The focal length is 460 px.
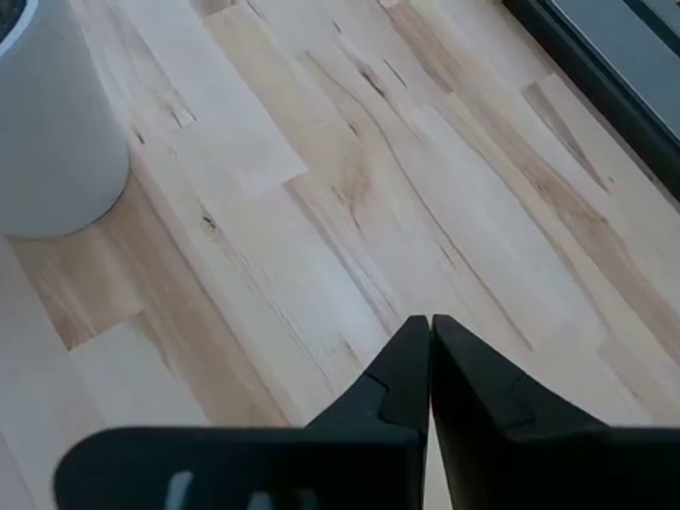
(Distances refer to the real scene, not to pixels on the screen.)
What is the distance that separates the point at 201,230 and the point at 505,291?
0.199 metres

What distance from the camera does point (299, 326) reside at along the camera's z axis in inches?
11.05

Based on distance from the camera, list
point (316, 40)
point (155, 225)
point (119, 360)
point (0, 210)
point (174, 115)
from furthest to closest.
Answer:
1. point (316, 40)
2. point (174, 115)
3. point (155, 225)
4. point (119, 360)
5. point (0, 210)

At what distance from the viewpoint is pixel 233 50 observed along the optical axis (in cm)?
34.9

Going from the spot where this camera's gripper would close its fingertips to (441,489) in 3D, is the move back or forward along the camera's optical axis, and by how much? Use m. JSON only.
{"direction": "forward", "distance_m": 0.145}

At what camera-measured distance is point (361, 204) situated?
1.023ft

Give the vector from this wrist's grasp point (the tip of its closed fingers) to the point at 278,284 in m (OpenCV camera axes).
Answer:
(-0.059, -0.001, 0.182)

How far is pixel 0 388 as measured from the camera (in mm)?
261

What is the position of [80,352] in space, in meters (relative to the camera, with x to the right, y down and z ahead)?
(-0.143, 0.054, 0.269)

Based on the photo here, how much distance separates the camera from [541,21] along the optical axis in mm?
371

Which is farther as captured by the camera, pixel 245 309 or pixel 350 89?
pixel 350 89

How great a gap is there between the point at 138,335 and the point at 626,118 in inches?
14.93

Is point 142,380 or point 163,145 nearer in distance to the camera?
point 142,380

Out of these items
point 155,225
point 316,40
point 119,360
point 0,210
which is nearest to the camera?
point 0,210

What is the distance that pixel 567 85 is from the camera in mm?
362

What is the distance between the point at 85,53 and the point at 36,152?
0.169 ft

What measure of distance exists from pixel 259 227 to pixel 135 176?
8.6 cm

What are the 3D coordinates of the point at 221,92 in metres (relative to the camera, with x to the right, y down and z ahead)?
(-0.082, -0.115, 0.335)

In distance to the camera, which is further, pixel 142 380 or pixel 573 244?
pixel 573 244

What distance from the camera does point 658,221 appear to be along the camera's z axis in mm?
322

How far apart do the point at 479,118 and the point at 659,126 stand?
14.3 centimetres

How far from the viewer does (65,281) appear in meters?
0.282

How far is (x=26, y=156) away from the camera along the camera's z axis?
0.211 metres

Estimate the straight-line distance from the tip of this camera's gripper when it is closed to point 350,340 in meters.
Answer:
0.176

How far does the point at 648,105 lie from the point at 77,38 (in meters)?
0.382

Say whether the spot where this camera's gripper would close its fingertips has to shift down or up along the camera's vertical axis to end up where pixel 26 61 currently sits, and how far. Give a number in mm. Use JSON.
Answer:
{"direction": "up", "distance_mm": 89}

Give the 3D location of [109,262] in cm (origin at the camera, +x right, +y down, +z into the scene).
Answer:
(-13.6, 0.5, 28.8)
